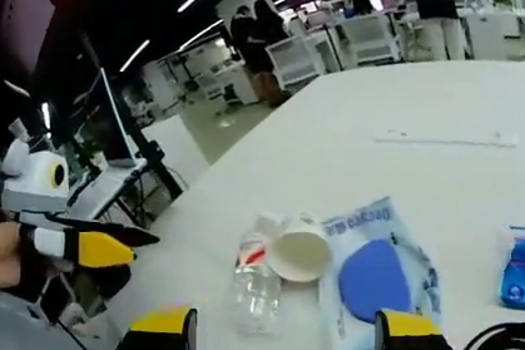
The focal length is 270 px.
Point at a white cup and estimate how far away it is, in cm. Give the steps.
Pixel: (297, 254)
Edge pixels: (280, 234), (327, 266)
Size in pixels = √((327 - 280)² + (266 - 234)²) = 57 px
Actual size ≈ 6.6 cm
Depth = focal length × actual size / size in pixels = 270 × 6.6 / 57 = 31.3 cm
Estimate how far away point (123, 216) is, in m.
1.488
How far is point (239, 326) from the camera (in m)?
0.301
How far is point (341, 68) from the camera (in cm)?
339.6
